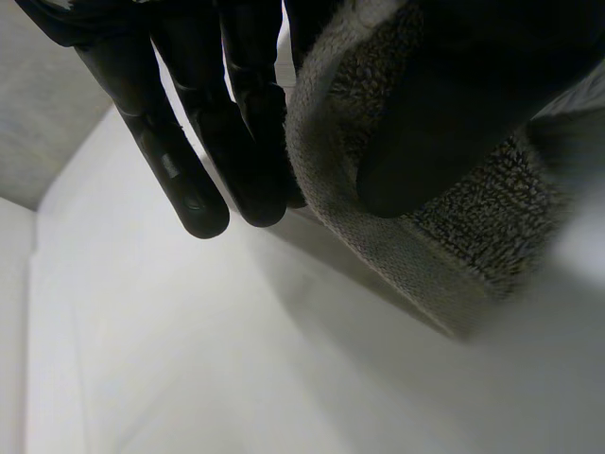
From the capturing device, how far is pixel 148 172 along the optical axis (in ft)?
1.264

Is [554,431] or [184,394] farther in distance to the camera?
[184,394]

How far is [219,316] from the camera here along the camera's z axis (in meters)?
0.224

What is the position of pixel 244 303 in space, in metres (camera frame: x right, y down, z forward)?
(-0.034, 0.043, 0.217)

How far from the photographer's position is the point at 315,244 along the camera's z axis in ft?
0.671

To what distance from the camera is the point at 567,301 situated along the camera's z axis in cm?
12.5

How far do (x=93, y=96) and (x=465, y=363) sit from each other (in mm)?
665

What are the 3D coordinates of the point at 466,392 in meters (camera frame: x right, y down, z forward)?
(0.057, 0.057, 0.129)

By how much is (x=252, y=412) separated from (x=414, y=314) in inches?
3.63

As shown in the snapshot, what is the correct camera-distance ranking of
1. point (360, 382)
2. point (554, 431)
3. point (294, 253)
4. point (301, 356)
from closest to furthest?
point (554, 431)
point (360, 382)
point (301, 356)
point (294, 253)

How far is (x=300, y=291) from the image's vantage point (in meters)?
0.195

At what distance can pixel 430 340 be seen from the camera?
0.145 m

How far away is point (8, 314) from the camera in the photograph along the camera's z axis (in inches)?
15.87

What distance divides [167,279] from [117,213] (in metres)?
0.156

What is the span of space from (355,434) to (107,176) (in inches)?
17.33

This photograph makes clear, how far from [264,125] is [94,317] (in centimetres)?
27.2

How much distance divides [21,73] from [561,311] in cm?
69.6

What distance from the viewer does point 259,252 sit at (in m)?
0.229

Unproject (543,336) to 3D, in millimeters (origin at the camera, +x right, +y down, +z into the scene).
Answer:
(81, 36, 124)

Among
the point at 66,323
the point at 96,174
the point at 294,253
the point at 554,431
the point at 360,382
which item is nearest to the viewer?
the point at 554,431

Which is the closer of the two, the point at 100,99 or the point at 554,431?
the point at 554,431

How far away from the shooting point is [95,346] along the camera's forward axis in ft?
0.971

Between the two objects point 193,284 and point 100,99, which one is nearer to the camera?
point 193,284
